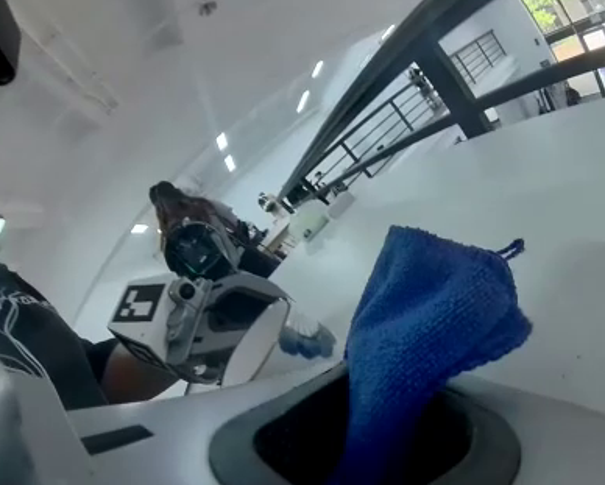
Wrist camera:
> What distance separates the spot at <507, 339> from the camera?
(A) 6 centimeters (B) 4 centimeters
(A)
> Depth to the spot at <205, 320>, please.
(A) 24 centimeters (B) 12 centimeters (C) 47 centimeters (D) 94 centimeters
(A)
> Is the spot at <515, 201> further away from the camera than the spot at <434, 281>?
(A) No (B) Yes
(B)
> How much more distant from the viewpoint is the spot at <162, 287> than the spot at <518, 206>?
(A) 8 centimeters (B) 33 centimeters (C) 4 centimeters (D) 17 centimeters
(A)
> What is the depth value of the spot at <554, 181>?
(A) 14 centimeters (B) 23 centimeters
(A)
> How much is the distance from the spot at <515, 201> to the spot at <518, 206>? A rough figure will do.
1 centimeter
